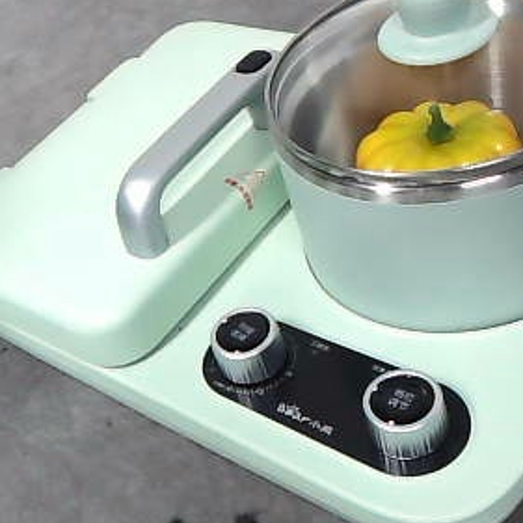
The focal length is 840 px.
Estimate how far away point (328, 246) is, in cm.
39.0
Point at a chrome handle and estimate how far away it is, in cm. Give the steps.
Position in the image: (237, 92)
Edges: (123, 238), (273, 57)
Size in pixels = √((273 - 123)² + (238 - 57)²) = 235 px
Real size ≈ 12.7 cm
Depth = focal length · real size / size in pixels = 840 · 12.7 / 235 = 45.4 cm
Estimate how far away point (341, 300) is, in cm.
41.4
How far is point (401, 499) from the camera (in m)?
0.339
